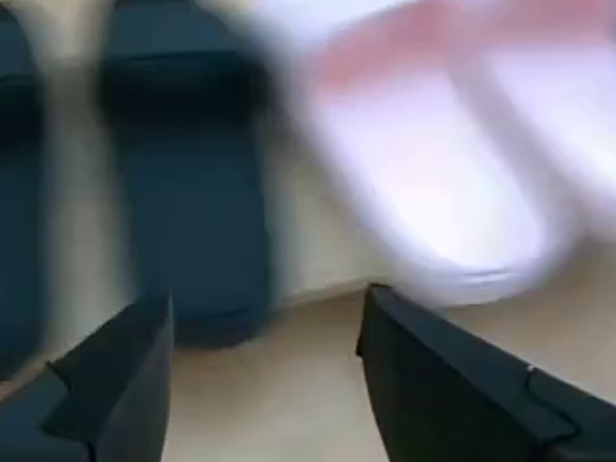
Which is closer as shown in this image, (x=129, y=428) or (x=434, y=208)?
(x=129, y=428)

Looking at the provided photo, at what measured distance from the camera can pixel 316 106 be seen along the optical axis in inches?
12.73

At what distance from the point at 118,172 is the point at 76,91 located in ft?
0.34

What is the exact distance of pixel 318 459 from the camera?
300mm

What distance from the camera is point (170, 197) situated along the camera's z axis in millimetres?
280

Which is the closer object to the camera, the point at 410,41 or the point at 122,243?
the point at 122,243

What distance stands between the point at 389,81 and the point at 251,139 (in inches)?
3.26

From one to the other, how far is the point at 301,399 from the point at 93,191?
5.91 inches

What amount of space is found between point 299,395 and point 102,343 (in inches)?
9.66

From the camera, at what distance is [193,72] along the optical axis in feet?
0.98

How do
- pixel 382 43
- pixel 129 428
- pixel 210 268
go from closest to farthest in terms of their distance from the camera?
pixel 129 428 < pixel 210 268 < pixel 382 43

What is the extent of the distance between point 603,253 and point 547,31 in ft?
0.42

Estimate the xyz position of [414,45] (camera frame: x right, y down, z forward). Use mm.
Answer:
(54, -98, 337)

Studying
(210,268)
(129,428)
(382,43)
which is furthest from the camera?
(382,43)

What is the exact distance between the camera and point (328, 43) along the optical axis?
12.65 inches

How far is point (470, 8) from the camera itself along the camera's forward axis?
1.106 ft

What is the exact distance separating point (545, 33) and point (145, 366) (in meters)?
0.34

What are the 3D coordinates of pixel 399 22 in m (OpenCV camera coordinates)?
(0.046, -0.108, 0.329)

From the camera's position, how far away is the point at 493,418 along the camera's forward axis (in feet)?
0.23

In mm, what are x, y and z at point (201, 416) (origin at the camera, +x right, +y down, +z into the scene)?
(-52, 90, 301)

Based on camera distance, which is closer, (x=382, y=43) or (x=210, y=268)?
(x=210, y=268)

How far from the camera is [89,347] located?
0.08 metres

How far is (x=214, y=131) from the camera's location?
30.5 centimetres
